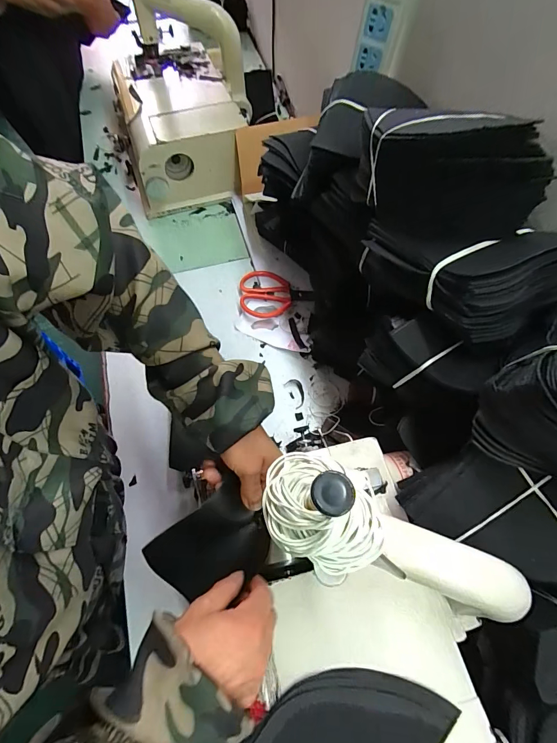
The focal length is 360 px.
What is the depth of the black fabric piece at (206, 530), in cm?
36.4
